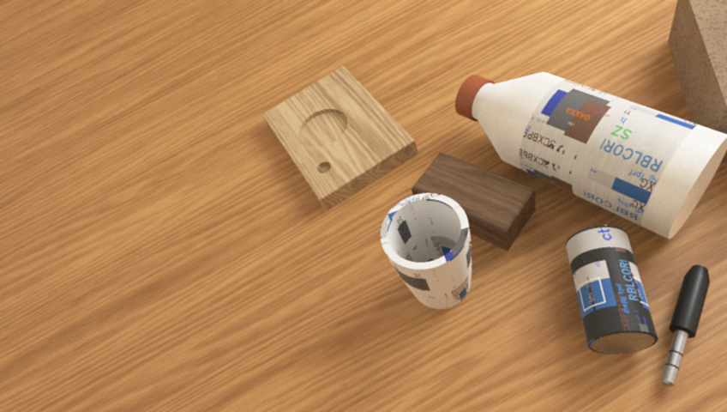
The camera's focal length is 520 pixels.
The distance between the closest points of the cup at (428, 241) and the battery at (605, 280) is 2.2 inches.
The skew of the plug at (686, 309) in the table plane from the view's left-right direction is 60 deg.
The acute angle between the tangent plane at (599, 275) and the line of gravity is 70 deg.
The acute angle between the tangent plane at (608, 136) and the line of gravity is 66 deg.
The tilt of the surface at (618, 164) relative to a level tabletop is 45 deg.
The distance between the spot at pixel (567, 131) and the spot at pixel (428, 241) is 4.1 inches.
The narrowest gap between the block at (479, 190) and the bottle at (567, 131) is 0.4 inches.
